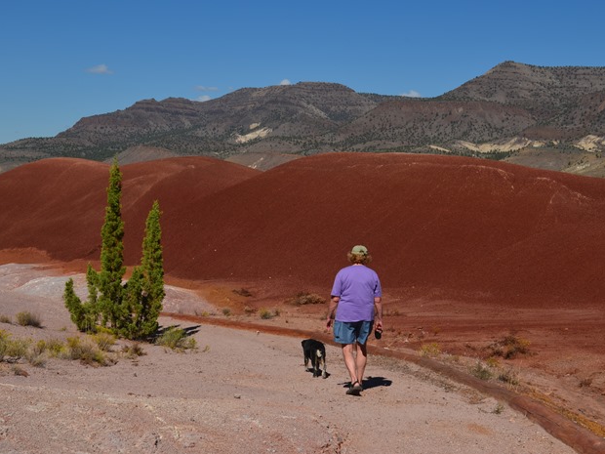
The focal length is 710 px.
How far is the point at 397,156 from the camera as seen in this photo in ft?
144

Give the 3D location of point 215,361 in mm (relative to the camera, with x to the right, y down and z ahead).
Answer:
(-1546, 2384, 12598)

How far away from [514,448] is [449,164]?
33381 mm

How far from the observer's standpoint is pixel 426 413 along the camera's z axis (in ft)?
28.1

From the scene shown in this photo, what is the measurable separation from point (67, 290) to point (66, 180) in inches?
2035

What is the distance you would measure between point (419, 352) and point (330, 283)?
16415mm

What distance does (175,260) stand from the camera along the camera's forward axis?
3927 cm

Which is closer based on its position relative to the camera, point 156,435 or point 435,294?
point 156,435

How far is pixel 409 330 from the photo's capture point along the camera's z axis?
65.0ft

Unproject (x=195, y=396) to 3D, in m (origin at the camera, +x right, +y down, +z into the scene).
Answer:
(-1.23, 1.96, 8.21)

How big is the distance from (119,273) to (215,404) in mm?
9570

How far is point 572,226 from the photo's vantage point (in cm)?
3016

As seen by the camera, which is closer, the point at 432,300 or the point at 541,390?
the point at 541,390

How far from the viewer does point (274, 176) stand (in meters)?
46.5

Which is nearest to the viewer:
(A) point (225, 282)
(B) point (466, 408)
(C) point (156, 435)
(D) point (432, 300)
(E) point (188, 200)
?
(C) point (156, 435)

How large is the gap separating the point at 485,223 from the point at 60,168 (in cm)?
4829

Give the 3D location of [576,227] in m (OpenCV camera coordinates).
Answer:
(11.58, 0.00, 29.99)

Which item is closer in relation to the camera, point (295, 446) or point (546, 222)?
point (295, 446)

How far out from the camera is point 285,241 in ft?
122

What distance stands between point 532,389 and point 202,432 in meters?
6.71

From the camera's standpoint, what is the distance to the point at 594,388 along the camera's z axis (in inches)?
461

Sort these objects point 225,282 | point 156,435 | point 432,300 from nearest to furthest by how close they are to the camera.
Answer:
point 156,435 → point 432,300 → point 225,282

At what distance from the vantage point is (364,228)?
35.4 m
